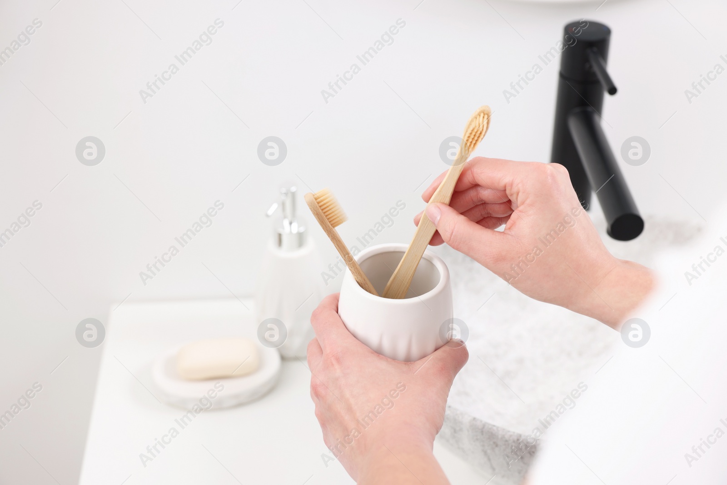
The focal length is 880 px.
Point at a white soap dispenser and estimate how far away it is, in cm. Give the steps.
Pixel: (290, 278)
Edges: (287, 188), (291, 357)
Size in the image = √((291 - 287)² + (357 - 188)²) = 169 px
True size ≈ 16.8 cm
Distance from the camera = focal length × true size / size in the image = 880 × 16.8 / 169 = 87.5 cm
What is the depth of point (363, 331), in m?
0.621
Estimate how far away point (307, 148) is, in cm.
92.2
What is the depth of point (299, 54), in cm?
87.4
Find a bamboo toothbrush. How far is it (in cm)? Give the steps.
Pixel: (438, 196)
Edges: (392, 297), (488, 106)
Size in the image = √((488 - 392)² + (297 - 106)²) = 214 px
True size ≈ 15.1 cm
Distance from the camera = focal length × true size / size in the image = 880 × 15.1 / 214 = 62.1 cm
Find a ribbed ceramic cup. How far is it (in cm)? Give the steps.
Pixel: (403, 315)
Edges: (347, 271), (445, 337)
Size in the image = √((445 - 347)² + (337 - 271)²) = 118 px
True size ≈ 8.3 cm
Distance from the camera = focal length × true size / size in the image = 880 × 8.3 / 118 = 61.9 cm
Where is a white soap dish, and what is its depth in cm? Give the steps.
Pixel: (214, 387)
Edges: (156, 385), (276, 378)
Size in the image = √((276 - 156)² + (385 - 378)²) = 120 px
True size ≈ 11.6 cm
Distance from the camera = focal length × true size / size in the image = 880 × 11.6 / 120 = 85.1 cm
